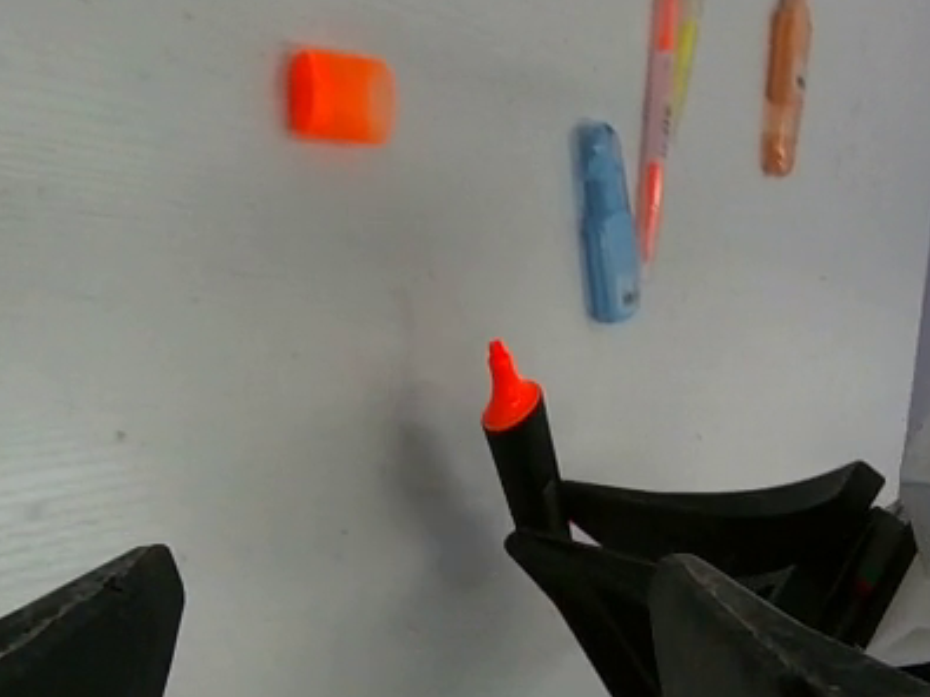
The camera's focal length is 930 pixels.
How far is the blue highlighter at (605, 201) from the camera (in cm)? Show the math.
Real size ~ 8.3 cm
Endpoints: (598, 124), (616, 321)
Size in the image = sqrt((616 - 598)**2 + (321 - 124)**2) = 198 px
Distance from the camera = focal length * real size / size in the image = 930 * 8.3 / 198 = 39.0 cm
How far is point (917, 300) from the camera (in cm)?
71.0
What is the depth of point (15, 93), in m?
0.23
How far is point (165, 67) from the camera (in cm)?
25.8
